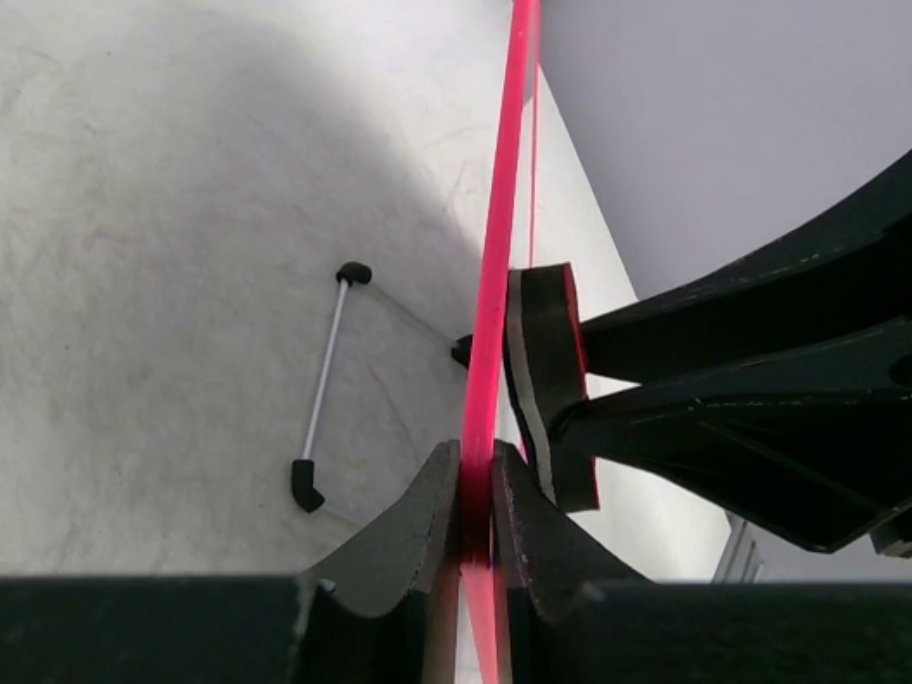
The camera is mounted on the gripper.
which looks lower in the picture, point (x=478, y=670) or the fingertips point (x=478, y=670)
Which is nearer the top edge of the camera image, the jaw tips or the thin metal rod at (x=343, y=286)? the thin metal rod at (x=343, y=286)
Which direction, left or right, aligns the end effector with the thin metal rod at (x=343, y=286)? left
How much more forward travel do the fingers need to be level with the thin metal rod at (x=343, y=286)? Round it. about 21 cm
